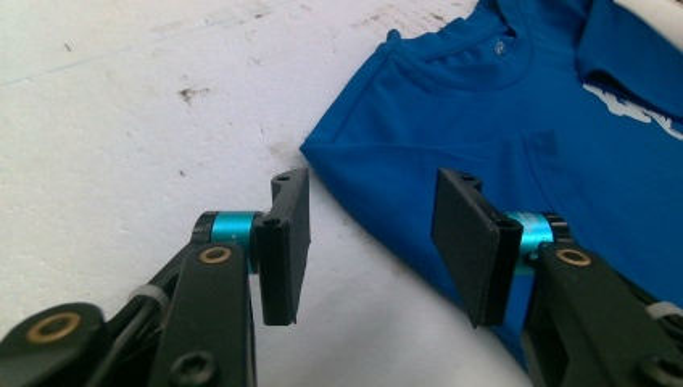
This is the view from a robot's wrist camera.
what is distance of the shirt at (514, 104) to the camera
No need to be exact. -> 20 cm
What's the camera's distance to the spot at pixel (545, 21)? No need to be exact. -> 27 cm
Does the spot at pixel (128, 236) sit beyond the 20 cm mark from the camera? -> no
